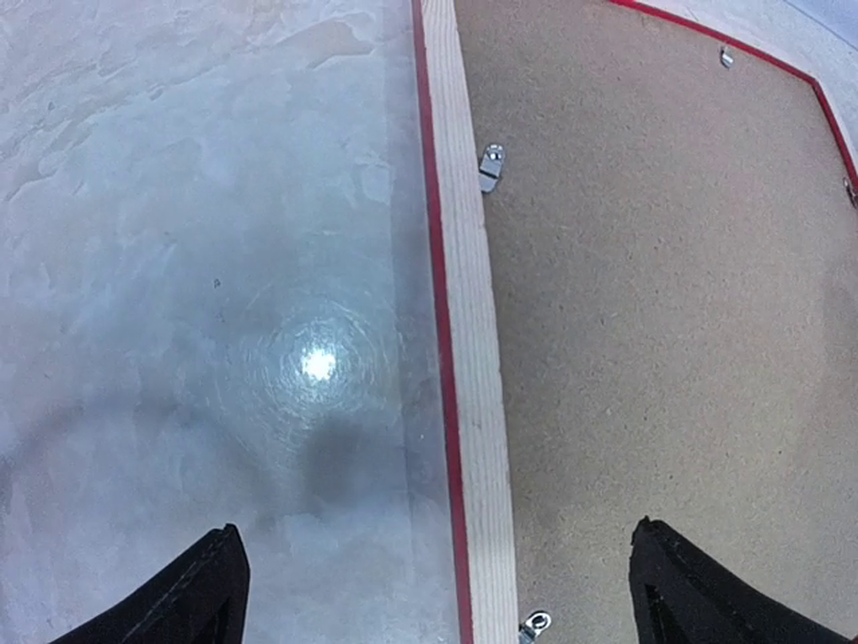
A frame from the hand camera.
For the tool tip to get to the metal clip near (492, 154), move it 2.5 centimetres right, 6.8 centimetres up and 13.1 centimetres forward.
